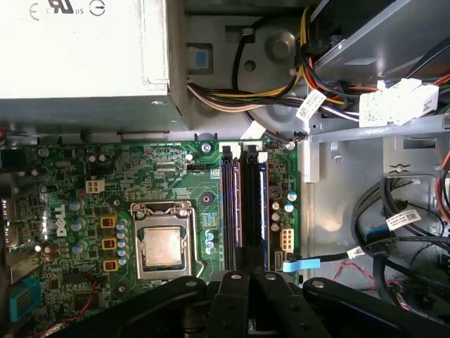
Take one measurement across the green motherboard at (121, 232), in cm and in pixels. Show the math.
Real size: about 17.2 cm
Endpoints: (11, 241), (221, 225)
Size in the image = sqrt((221 - 11)^2 + (241 - 225)^2) = 211 px
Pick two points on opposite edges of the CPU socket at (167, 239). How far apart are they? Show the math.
Real size: about 4.6 cm
Endpoints: (135, 241), (190, 239)
Size in the image = sqrt((190 - 135)^2 + (241 - 239)^2) = 55 px
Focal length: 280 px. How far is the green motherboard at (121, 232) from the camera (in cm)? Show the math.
Depth = focal length * real size / size in the image = 280 * 17.2 / 211 = 22.8 cm
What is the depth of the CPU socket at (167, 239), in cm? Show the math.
Depth = focal length * real size / size in the image = 280 * 4.6 / 55 = 23.4 cm
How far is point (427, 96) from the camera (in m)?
0.120
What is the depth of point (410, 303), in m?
0.237
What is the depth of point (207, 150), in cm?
23.4
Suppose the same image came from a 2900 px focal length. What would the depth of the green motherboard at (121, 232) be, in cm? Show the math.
Depth = focal length * real size / size in the image = 2900 * 17.2 / 211 = 236.4 cm
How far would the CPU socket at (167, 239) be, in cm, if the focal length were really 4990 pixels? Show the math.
Depth = focal length * real size / size in the image = 4990 * 4.6 / 55 = 417.3 cm
